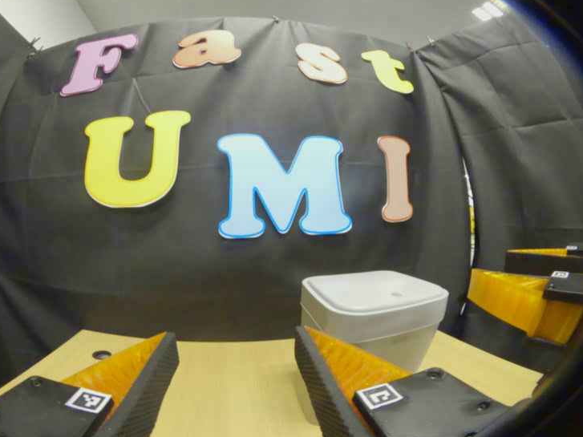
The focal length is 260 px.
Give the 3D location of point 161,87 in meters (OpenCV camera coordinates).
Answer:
(-0.391, -0.489, 0.649)

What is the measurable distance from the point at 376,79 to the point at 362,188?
54.9cm

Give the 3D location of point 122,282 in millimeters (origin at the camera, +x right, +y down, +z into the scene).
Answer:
(-484, 221, 609)

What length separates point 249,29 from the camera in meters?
0.738

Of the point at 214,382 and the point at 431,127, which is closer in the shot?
the point at 214,382

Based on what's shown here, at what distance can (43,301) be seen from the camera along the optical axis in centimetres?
50.7

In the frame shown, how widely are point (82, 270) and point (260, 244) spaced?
0.559 m

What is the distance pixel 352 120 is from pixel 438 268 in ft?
2.408

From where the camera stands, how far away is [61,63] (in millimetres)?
516

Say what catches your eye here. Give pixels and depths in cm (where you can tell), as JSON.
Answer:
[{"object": "light wooden desk", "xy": [233, 422]}, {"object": "bin", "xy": [374, 318], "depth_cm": 30.7}]

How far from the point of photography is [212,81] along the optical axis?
695 mm

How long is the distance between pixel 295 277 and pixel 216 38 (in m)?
0.995

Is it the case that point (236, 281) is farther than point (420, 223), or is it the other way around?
point (420, 223)

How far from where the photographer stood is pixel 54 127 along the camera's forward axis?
529 millimetres

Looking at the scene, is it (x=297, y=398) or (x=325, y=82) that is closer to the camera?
(x=297, y=398)

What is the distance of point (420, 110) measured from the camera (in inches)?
37.12

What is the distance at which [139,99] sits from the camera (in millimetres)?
629

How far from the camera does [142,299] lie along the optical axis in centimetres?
63.0
